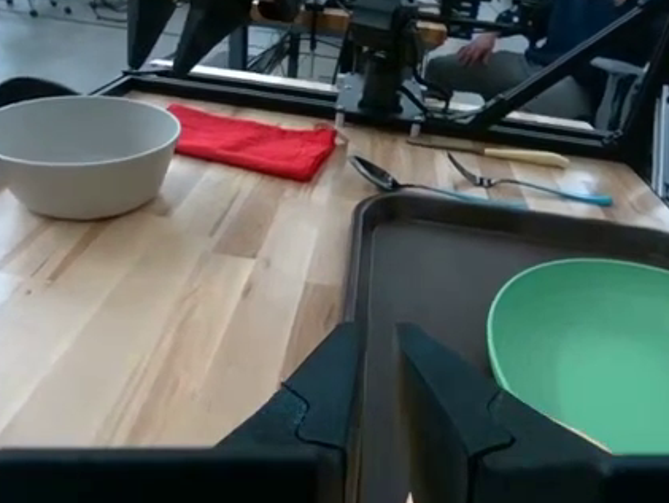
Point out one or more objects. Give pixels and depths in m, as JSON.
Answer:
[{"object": "wooden table", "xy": [110, 320], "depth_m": 0.351}, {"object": "pale-handled utensil", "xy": [504, 155], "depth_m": 0.711}, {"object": "white bowl", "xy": [78, 152], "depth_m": 0.531}, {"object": "fork", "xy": [522, 183], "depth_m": 0.639}, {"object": "tray", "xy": [415, 272], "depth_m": 0.443}, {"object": "green plate", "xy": [650, 352], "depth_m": 0.375}]

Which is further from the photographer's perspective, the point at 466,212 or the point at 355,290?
the point at 466,212

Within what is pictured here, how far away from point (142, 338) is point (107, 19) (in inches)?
216.03

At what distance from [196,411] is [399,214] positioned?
299 millimetres

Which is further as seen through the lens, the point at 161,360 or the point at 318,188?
the point at 318,188

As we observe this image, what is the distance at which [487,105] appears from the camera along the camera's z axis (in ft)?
2.455

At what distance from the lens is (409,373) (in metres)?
0.091

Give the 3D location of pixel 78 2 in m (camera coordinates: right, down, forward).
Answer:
(-2.515, -2.445, 5.065)

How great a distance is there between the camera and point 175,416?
0.953 ft

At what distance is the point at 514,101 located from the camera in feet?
2.415

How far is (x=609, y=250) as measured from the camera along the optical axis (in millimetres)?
516

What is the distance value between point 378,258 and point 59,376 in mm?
263

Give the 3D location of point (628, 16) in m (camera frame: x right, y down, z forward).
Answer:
(0.383, -0.305, 0.668)

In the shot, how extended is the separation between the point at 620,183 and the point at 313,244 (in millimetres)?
464

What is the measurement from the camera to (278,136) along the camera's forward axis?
654 mm

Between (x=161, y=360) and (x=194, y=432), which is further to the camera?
(x=161, y=360)

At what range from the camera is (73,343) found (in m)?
0.330

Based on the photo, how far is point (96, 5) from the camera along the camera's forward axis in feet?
16.457
